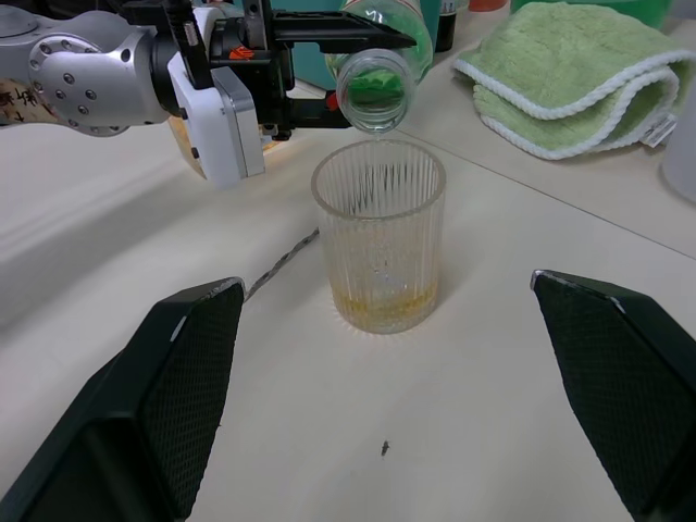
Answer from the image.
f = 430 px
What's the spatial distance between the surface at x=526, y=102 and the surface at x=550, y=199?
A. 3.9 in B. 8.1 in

A. 3.9 in

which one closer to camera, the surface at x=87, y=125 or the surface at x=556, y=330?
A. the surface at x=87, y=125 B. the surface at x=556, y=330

B. the surface at x=556, y=330

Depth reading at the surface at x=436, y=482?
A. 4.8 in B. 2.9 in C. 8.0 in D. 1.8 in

C. 8.0 in

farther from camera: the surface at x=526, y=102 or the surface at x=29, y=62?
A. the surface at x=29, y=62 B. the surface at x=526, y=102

B. the surface at x=526, y=102

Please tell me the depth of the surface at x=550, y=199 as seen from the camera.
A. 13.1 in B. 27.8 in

A. 13.1 in

